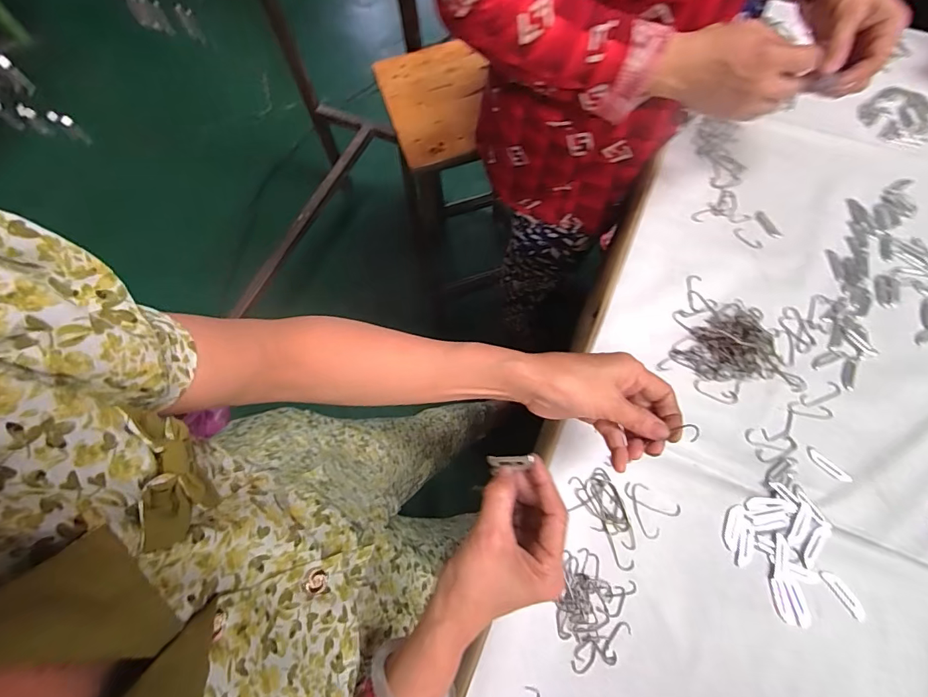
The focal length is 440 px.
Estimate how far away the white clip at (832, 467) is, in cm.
43.7
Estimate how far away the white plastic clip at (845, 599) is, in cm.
39.3
